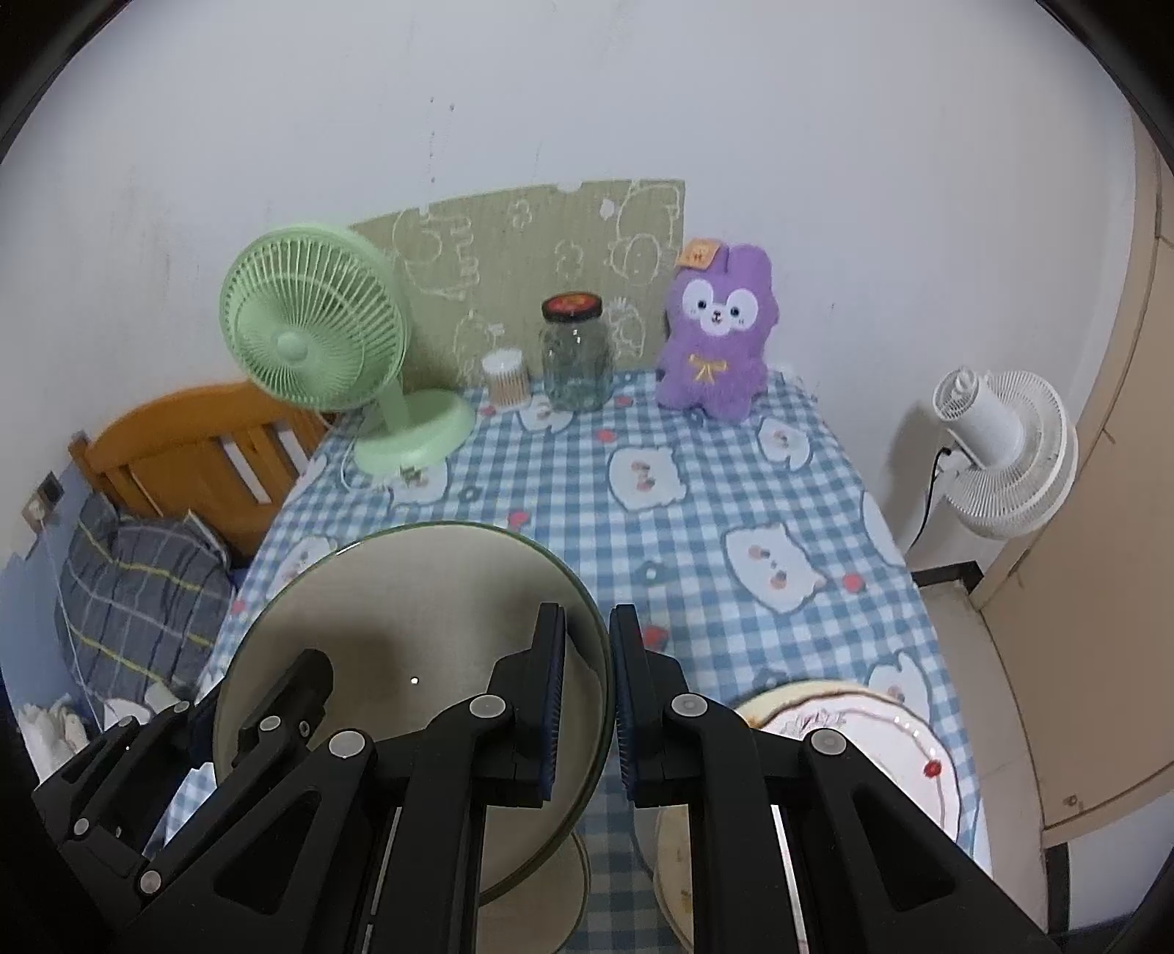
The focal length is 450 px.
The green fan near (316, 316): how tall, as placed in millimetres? 299
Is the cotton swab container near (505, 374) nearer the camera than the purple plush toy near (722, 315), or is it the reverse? purple plush toy
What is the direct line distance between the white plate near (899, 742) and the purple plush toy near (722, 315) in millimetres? 450
